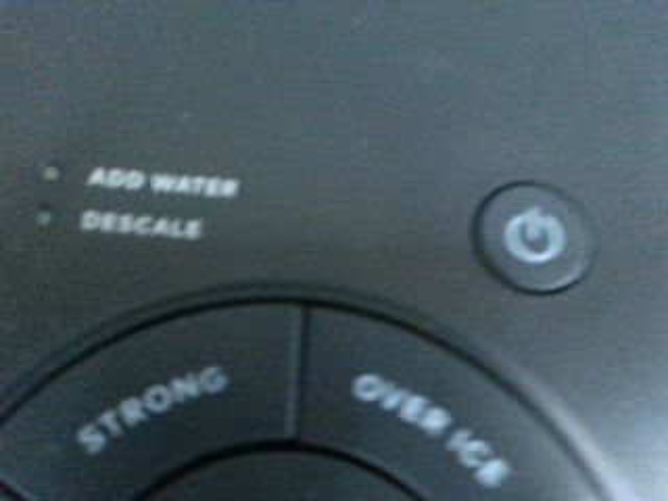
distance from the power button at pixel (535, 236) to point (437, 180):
1 cm
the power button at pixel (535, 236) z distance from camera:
7 cm
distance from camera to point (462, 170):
7 cm
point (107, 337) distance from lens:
6 cm
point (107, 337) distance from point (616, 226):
5 cm
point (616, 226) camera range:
7 cm
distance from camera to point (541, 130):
7 cm
